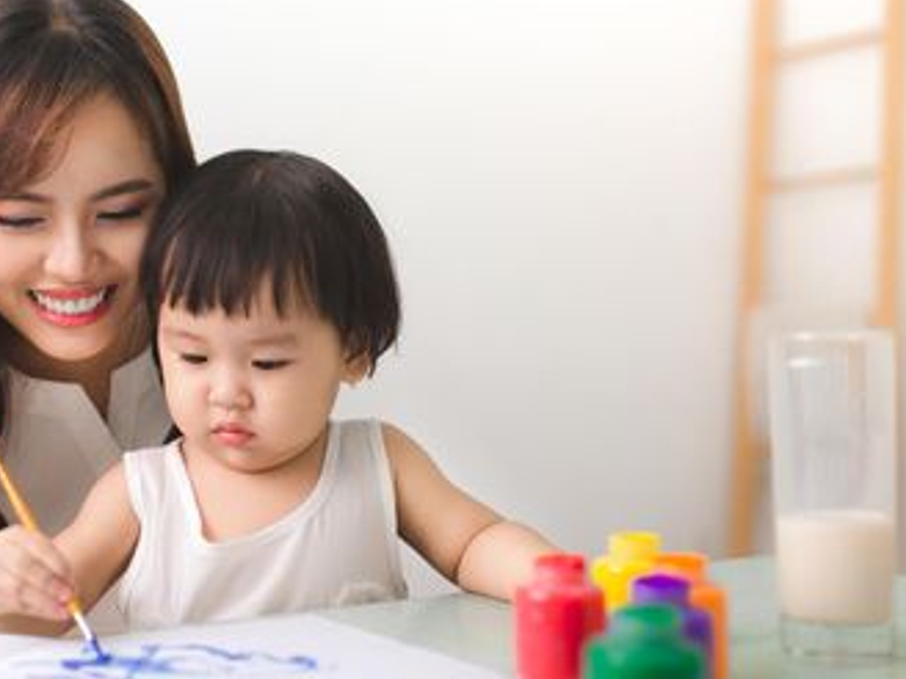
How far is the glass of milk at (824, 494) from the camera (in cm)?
91.9
